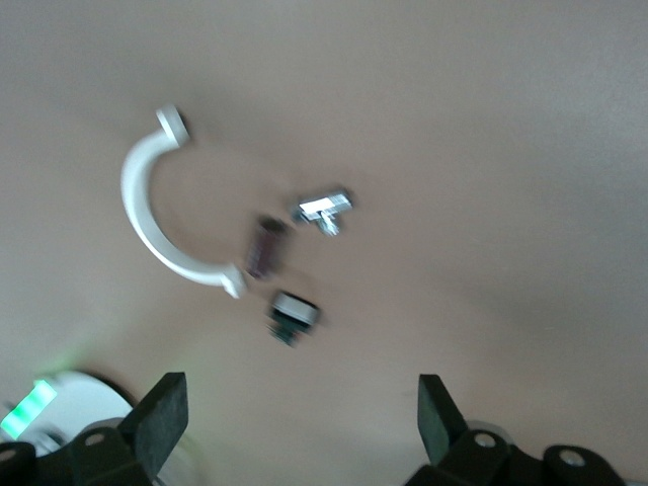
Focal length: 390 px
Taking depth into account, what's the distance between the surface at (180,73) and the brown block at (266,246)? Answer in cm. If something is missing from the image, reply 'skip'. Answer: 17.7
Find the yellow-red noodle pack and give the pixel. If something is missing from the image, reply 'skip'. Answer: skip
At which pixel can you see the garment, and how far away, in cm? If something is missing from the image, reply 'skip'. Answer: skip
